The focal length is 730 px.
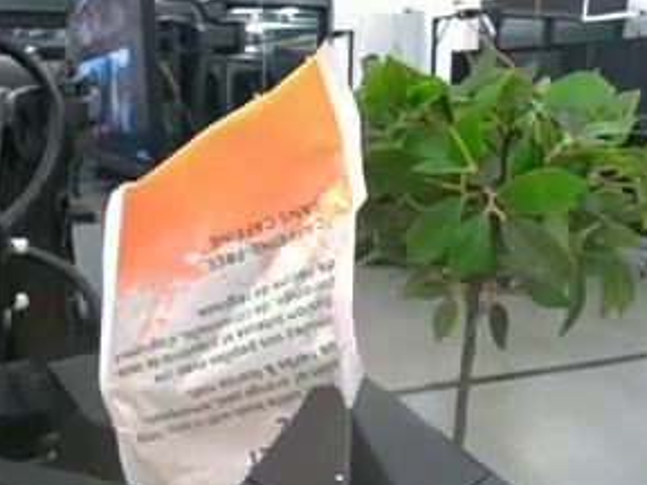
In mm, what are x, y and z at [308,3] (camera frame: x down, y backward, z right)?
(-1754, -5519, -122)

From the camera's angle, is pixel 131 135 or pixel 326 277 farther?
pixel 131 135

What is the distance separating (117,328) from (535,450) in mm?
2768

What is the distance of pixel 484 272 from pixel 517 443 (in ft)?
8.045

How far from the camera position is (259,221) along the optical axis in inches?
4.88

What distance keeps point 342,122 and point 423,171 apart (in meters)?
0.316

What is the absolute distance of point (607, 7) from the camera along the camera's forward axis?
18.349 ft

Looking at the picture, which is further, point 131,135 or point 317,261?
point 131,135

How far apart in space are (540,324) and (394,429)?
4.186 metres

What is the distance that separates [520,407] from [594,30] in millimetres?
3565

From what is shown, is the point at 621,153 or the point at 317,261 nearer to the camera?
the point at 317,261

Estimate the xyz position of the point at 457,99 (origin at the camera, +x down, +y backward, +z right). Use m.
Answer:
(-0.084, -0.450, 0.079)

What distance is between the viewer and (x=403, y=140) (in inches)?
17.47

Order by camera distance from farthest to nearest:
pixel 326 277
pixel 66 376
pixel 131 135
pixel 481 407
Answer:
1. pixel 481 407
2. pixel 131 135
3. pixel 66 376
4. pixel 326 277

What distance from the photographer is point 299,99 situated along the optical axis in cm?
12.4

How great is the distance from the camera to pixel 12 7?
16.672 feet

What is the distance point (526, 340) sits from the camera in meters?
3.834

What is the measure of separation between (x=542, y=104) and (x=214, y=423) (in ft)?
1.223

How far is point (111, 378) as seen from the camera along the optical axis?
0.131 m

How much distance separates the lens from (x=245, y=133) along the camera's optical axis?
127 millimetres

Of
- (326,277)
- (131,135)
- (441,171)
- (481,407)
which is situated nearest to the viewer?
(326,277)

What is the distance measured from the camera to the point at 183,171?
131mm

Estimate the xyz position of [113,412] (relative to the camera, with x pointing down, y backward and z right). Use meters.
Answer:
(0.032, -0.131, -0.039)
